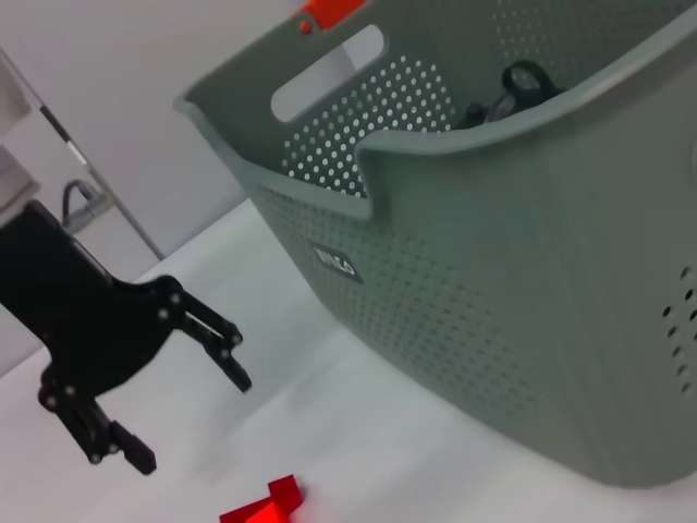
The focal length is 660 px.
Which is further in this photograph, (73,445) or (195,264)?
(195,264)

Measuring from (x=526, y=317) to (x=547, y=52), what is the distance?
31.0 centimetres

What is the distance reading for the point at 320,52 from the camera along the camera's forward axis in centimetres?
49.7

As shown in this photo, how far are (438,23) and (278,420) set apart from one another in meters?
0.323

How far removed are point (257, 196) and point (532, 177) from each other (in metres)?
0.264

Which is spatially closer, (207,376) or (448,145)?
(448,145)

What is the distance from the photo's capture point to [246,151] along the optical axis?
0.477 m

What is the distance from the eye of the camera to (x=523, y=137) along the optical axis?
17.8 cm

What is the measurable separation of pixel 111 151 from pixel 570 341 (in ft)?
2.029

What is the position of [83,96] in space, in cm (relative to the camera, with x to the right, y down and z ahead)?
(-28.4, -17.6, 69.6)

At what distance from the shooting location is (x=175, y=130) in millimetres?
748

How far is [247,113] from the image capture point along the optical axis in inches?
18.73

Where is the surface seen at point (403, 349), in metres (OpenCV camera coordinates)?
(0.026, 0.046, 0.360)

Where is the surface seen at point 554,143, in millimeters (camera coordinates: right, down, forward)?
(54, -33, 179)

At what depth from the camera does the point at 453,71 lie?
53.0 cm

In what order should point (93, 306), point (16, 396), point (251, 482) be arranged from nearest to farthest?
point (93, 306)
point (251, 482)
point (16, 396)

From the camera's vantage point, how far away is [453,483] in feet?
1.122

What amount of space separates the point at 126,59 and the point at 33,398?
0.360m

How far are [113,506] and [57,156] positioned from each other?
0.397 meters

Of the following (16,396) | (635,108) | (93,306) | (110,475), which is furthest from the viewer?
(16,396)

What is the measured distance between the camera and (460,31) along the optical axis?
0.515m

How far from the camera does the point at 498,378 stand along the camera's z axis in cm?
28.4
